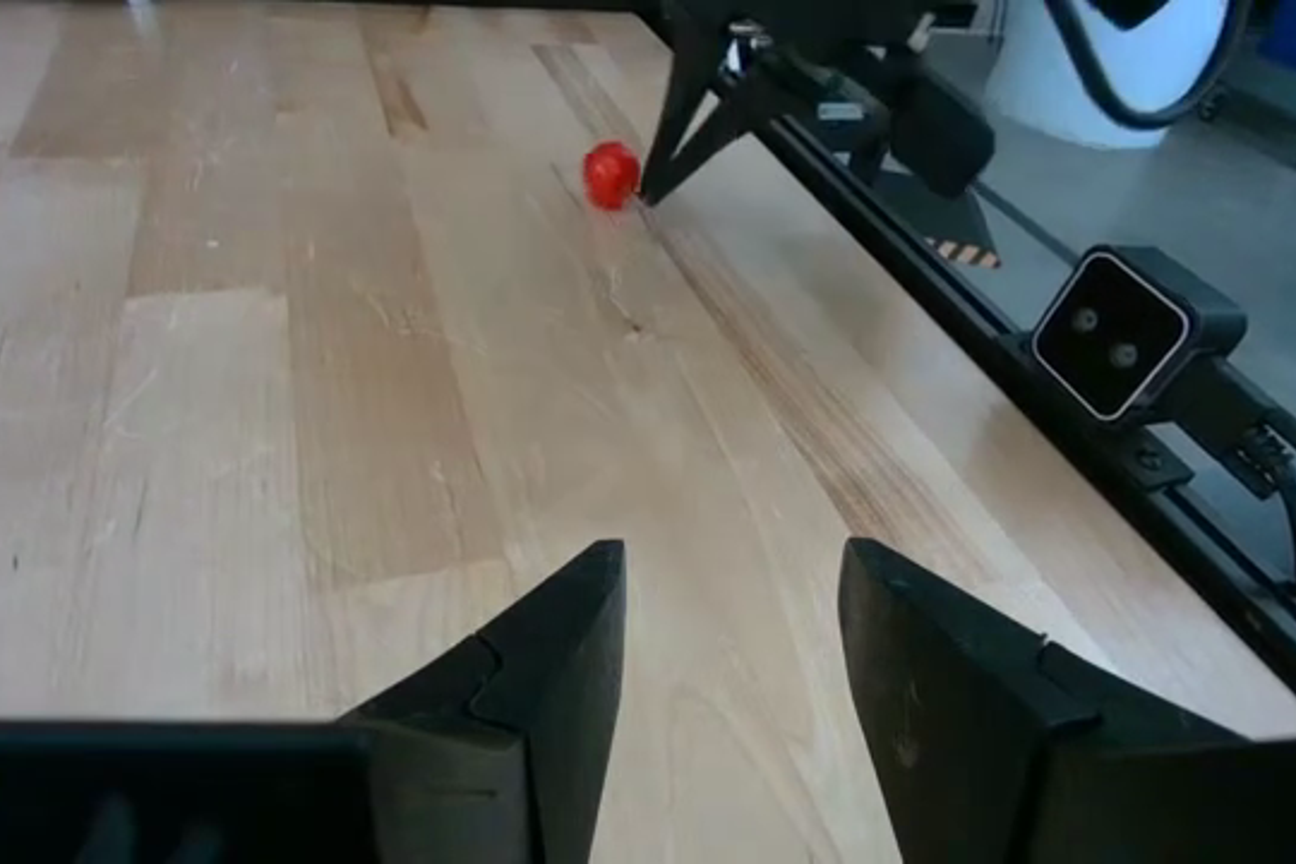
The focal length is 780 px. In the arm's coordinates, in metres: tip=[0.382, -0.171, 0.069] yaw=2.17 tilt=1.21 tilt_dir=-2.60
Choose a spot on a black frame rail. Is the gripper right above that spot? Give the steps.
Black frame rail: at (1146, 495)
Spot straight below the gripper: (667, 806)
Error right in the image ≈ 0.152 m
Error up in the image ≈ 0.103 m
Image right, in the arm's axes = (cos(yaw), sin(yaw)) = (cos(2.17), sin(2.17)) = (-0.564, 0.826)
Image up, in the arm's axes = (-sin(yaw), cos(yaw)) = (-0.826, -0.564)
Move = error right · image right + error up · image up = 0.152 · (-0.564, 0.826) + 0.103 · (-0.826, -0.564) = (-0.171, 0.067) m
Goal = tip + move = (0.382, -0.171) + (-0.171, 0.067) = (0.211, -0.104) m
Distance to move = √((-0.171)² + 0.067²) = 0.184 m
Lined up (within 0.02 m)? 0.184 ≥ 0.02, so no
